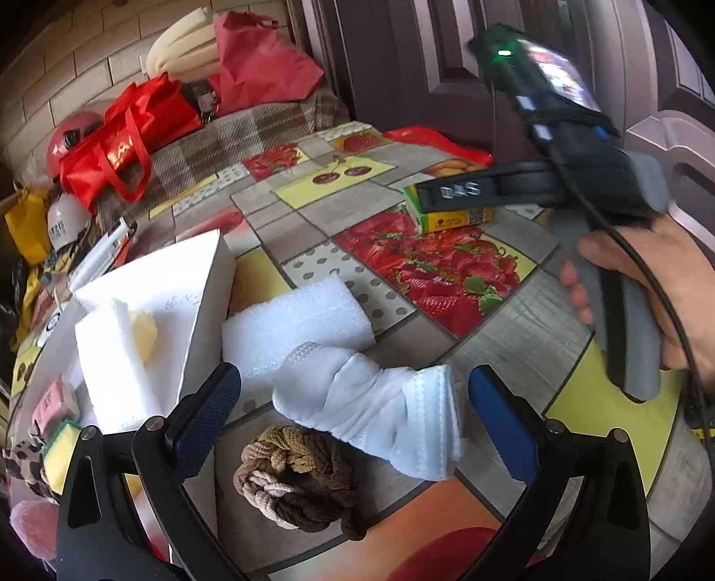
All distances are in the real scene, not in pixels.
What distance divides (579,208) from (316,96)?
2.258ft

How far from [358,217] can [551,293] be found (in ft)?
0.64

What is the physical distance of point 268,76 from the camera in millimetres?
487

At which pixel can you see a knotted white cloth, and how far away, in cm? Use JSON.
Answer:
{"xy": [380, 411], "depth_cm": 10.1}

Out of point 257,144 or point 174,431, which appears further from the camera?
point 257,144

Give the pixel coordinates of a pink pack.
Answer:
[49, 402]

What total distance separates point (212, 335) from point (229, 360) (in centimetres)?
2.3

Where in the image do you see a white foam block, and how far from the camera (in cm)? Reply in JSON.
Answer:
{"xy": [300, 322], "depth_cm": 15.7}

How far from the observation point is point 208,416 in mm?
76

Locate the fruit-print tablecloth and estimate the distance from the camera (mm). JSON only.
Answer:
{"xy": [514, 340], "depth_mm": 144}

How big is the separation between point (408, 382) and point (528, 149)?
0.62 metres

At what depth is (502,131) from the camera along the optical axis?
0.49m

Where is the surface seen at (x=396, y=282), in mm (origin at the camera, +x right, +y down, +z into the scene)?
(31, -8, 197)

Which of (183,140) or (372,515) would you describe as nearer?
(372,515)

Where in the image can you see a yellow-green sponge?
[60,452]

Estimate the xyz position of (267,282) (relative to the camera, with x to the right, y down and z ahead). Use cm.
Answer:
(-7.2, -0.9, 22.5)

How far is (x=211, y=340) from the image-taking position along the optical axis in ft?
0.50

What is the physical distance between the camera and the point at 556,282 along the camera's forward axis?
0.17 m

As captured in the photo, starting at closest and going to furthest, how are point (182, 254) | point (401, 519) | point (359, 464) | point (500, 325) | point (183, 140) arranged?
1. point (401, 519)
2. point (359, 464)
3. point (500, 325)
4. point (182, 254)
5. point (183, 140)

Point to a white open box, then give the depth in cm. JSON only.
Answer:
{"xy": [179, 304], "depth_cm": 21.8}

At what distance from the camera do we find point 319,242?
10.00 inches

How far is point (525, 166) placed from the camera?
0.310 feet

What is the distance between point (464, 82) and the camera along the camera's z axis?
0.49 metres
